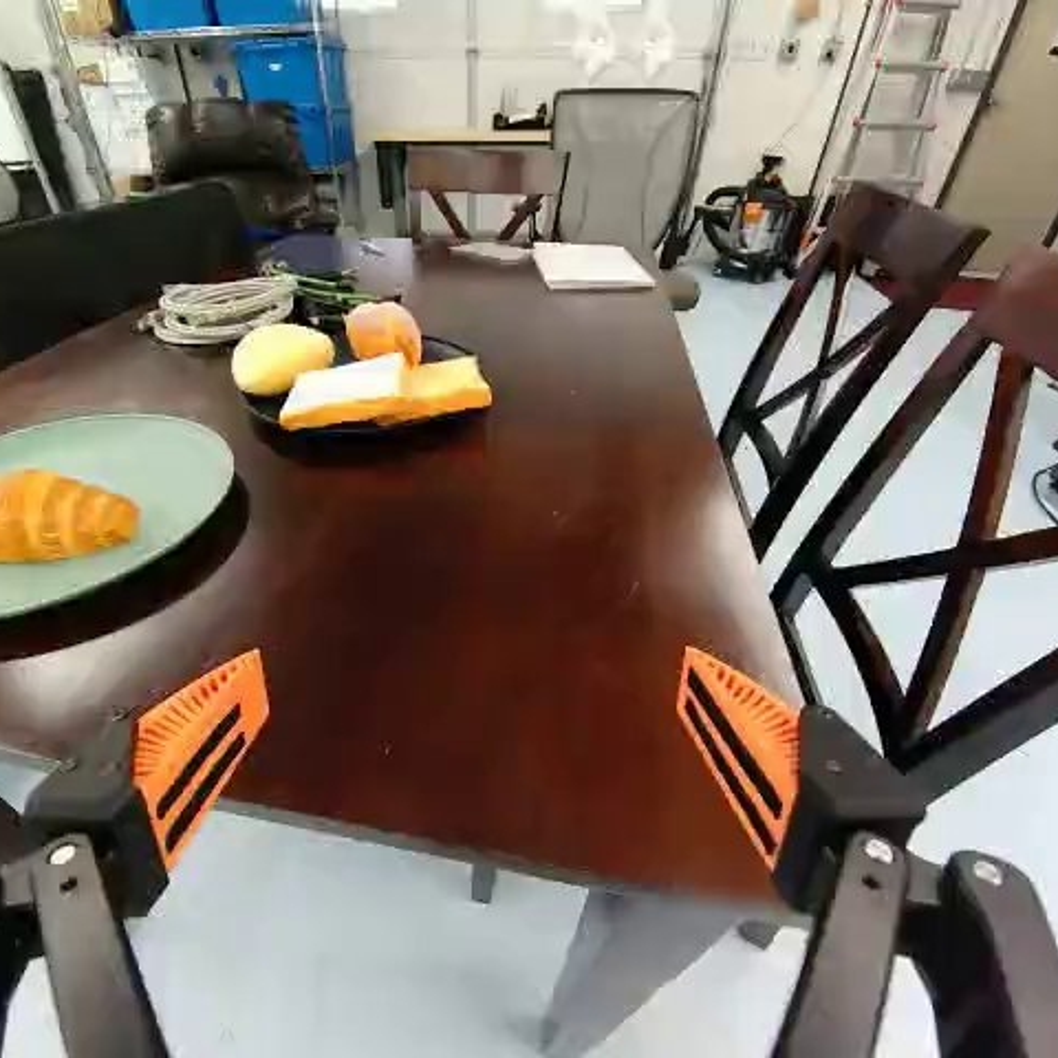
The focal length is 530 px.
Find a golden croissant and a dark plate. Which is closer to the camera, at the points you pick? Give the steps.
Golden croissant: at (34, 514), depth ~ 32.7 cm
Dark plate: at (329, 437), depth ~ 47.0 cm
Comparison: 32.7 < 47.0
Closer: golden croissant
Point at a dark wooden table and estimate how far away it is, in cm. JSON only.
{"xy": [428, 576], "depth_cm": 33.8}
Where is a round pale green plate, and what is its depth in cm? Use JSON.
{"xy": [190, 450], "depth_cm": 42.5}
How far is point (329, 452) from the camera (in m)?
0.456
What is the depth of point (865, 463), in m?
0.623
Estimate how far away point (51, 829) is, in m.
0.101
